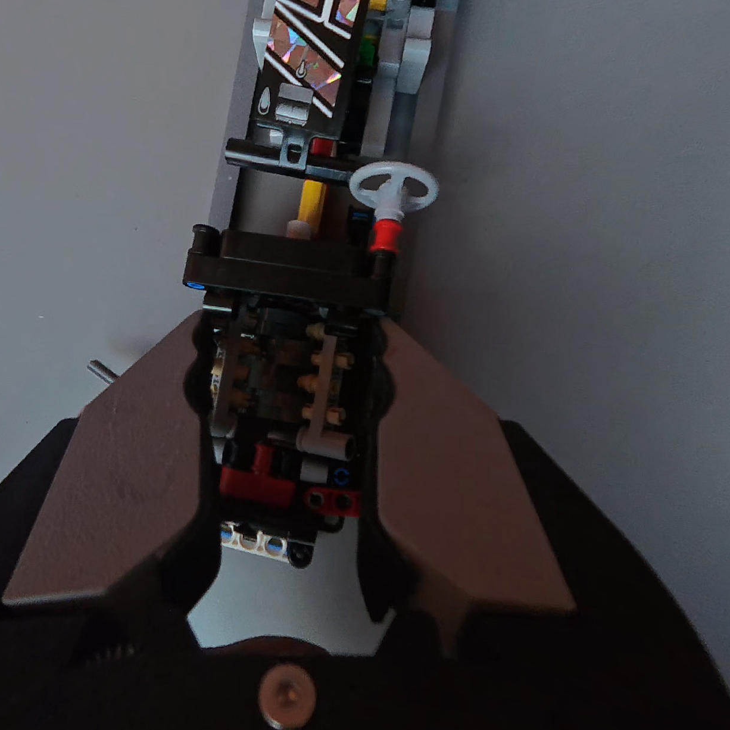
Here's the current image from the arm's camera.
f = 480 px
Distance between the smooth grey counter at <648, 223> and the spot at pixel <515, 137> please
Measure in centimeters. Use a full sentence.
A straight line from the smooth grey counter at <648, 223> to the spot at pixel <515, 137> would be 5.5cm long.
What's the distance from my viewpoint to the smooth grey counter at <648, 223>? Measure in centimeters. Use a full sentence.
From where the picture was taken, the smooth grey counter at <648, 223> is about 18.4cm away.
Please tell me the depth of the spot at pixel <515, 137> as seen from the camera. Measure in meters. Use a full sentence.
The spot at pixel <515, 137> has a depth from the camera of 0.182m.
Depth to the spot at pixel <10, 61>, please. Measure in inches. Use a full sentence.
The spot at pixel <10, 61> is at a depth of 6.6in.
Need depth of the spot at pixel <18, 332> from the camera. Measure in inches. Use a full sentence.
The estimated depth of the spot at pixel <18, 332> from the camera is 6.3in.
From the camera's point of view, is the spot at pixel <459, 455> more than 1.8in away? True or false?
true
